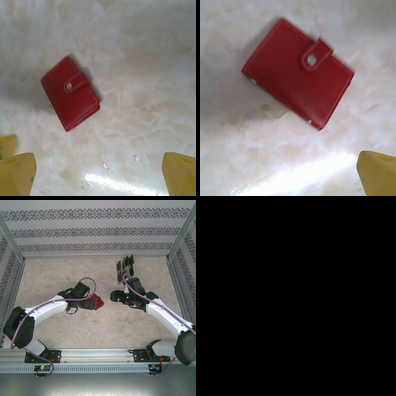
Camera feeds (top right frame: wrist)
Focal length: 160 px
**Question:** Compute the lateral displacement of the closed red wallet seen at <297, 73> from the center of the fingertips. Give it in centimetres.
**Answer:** Right by 2.0 centimetres

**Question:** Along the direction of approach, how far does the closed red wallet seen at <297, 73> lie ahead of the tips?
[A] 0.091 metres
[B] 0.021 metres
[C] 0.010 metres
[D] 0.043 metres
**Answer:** A

